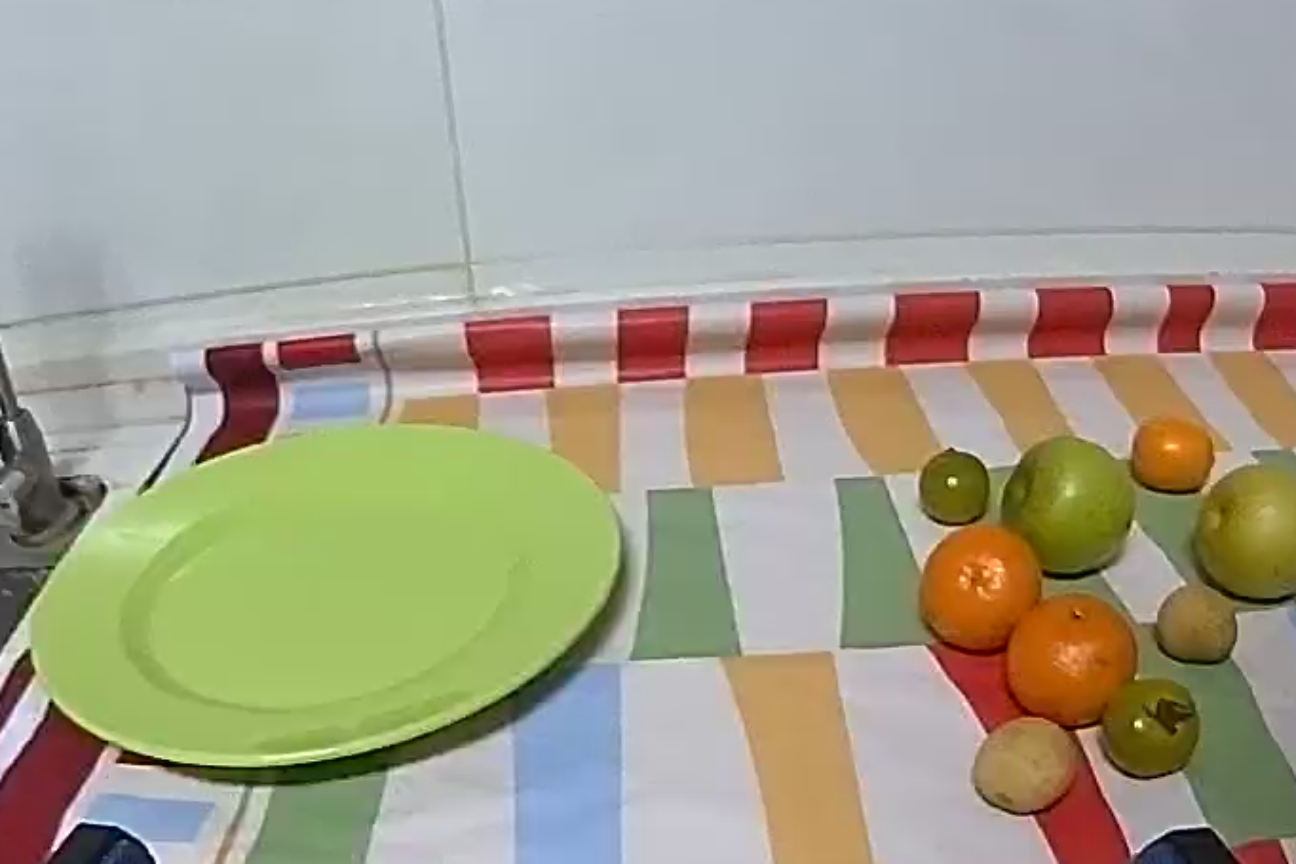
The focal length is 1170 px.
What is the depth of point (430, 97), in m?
0.529
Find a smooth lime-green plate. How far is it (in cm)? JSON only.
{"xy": [354, 589], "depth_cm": 42.6}
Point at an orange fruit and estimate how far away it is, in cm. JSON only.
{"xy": [977, 580], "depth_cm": 36.3}
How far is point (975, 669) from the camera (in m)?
0.369
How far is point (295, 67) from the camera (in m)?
0.517
